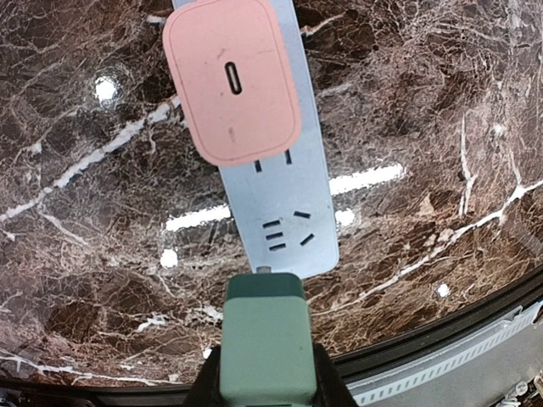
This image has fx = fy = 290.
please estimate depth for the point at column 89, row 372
Looking through the camera, the point at column 89, row 372 is about 21 cm away.
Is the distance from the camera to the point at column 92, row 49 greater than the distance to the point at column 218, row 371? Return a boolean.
true
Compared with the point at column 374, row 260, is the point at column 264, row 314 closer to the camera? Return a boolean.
true
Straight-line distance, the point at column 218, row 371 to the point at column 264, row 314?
A string stretched from the point at column 218, row 371 to the point at column 264, row 314 would measure 2 cm.
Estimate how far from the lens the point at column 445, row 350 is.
The point at column 445, row 350 sits 24 cm from the camera.
